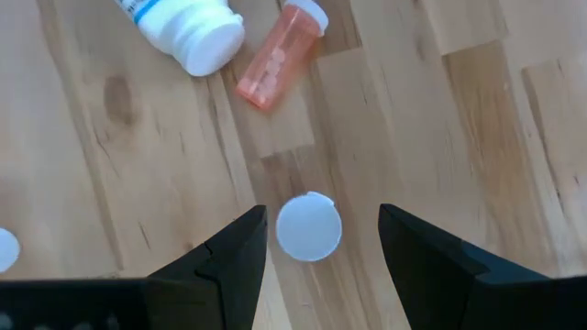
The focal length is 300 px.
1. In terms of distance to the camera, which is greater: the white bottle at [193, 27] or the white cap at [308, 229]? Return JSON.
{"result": "white bottle"}
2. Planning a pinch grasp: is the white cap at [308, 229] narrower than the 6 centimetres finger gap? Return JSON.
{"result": true}
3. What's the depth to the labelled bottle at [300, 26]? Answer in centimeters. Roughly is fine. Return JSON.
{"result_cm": 16}
